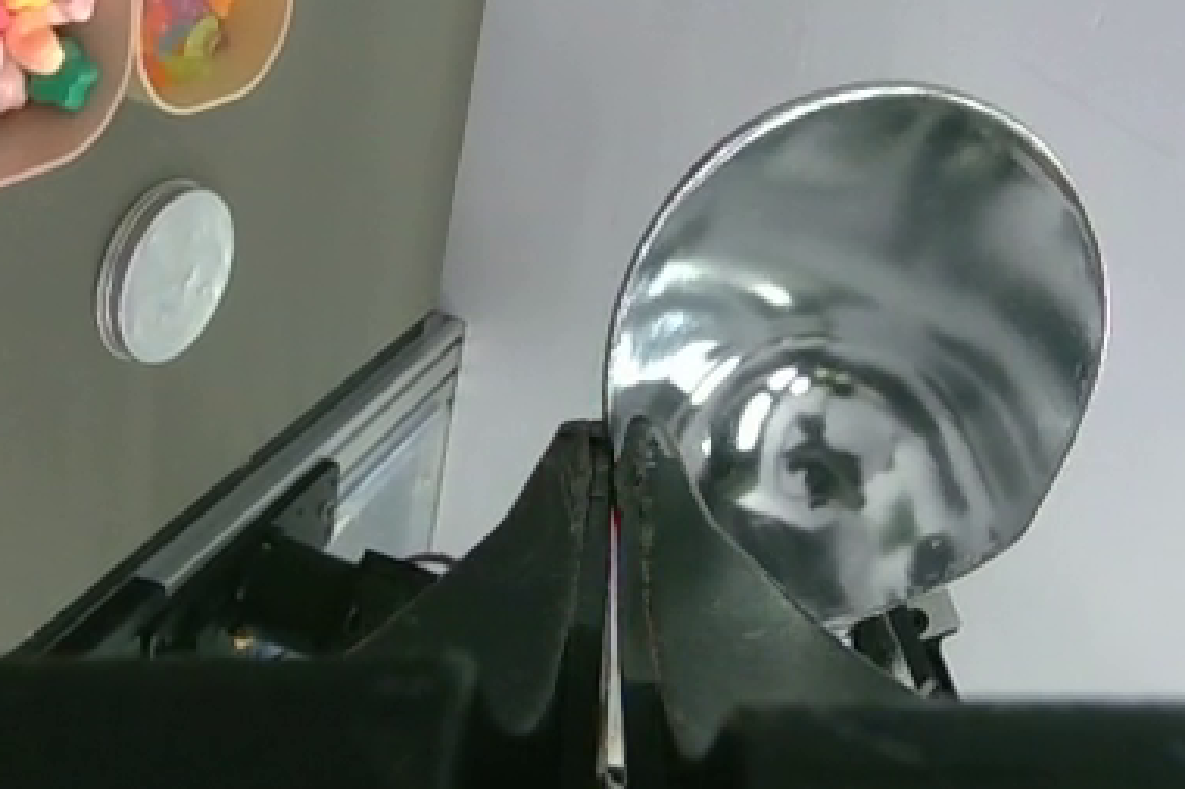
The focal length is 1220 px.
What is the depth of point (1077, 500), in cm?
86.3
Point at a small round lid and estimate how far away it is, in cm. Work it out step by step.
Position in the image: (163, 279)
Endpoints: (136, 359), (194, 184)
Apparent size = sqrt((194 - 136)^2 + (359 - 184)^2) = 184 px
Physical size: about 8.3 cm
Depth = focal length * physical size / apparent size = 1220 * 8.3 / 184 = 55.0 cm
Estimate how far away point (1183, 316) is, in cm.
80.2
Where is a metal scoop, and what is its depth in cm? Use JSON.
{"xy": [862, 316], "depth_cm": 18.2}
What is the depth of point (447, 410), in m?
1.020
